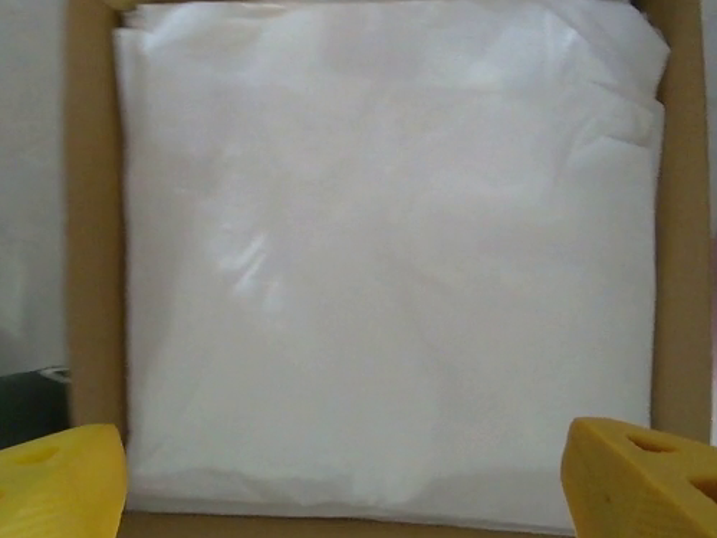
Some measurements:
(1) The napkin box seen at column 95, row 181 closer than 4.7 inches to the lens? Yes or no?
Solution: no
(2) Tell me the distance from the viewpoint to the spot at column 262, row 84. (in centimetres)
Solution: about 21.5 centimetres
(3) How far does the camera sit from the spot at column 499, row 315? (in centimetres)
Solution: about 21.3 centimetres
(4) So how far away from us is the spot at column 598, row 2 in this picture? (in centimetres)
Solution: about 18.5 centimetres
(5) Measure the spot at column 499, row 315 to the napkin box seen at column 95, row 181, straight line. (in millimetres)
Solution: about 161 millimetres
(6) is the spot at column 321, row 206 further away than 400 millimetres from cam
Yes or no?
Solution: no
